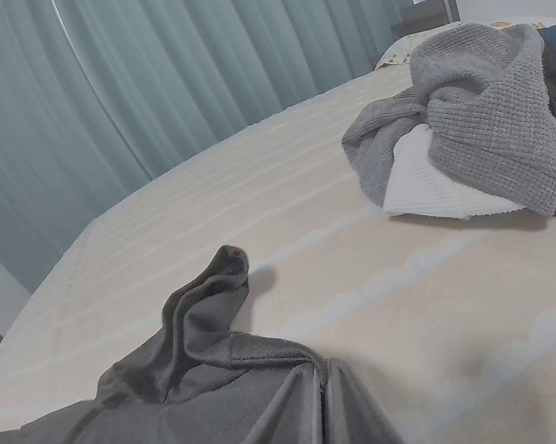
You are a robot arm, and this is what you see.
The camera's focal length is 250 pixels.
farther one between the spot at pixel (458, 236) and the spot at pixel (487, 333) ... spot at pixel (458, 236)
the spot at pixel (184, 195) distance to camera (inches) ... 21.1
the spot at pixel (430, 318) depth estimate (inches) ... 4.3
